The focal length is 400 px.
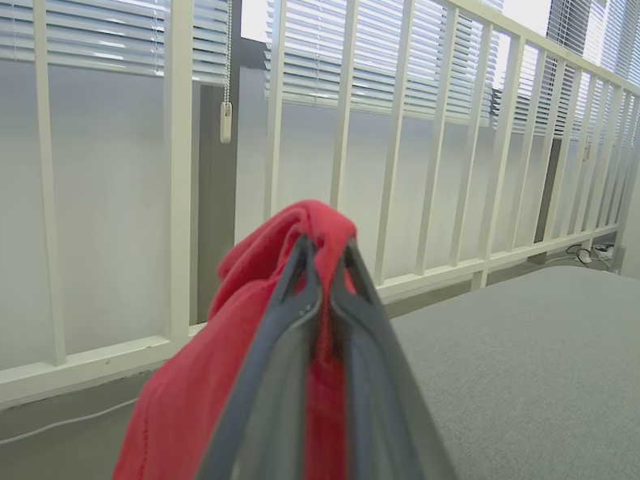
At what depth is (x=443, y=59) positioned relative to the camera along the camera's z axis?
1.279m

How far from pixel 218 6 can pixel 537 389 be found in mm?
932

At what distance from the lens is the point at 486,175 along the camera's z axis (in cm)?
163.6

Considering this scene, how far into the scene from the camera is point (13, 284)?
2.574 ft

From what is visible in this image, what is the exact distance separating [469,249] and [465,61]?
72.8 cm

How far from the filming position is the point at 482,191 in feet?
5.378

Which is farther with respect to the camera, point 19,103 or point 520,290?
point 520,290

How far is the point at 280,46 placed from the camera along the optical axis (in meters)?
0.818

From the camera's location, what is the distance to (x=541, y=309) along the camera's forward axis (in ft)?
2.597

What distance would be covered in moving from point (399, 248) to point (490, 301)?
57.3 cm

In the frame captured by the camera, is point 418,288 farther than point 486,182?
No

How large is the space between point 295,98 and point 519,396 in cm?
78.0

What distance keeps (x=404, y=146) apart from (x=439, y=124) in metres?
0.128

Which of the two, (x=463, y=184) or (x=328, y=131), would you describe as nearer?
(x=328, y=131)

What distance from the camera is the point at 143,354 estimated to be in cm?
73.9

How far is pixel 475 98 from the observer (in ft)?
4.634

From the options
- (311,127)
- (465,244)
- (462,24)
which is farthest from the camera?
(465,244)

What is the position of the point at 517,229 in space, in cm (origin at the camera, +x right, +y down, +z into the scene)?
(90.9, -5.3, 182.5)

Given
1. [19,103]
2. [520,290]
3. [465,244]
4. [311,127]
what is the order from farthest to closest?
[465,244]
[311,127]
[520,290]
[19,103]

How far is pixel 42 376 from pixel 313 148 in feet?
2.779

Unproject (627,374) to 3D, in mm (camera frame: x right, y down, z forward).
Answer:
(455, 199, 586)

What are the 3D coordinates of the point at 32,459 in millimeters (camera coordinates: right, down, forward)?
(-512, 393, 685)

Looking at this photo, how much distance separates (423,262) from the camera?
1330 millimetres
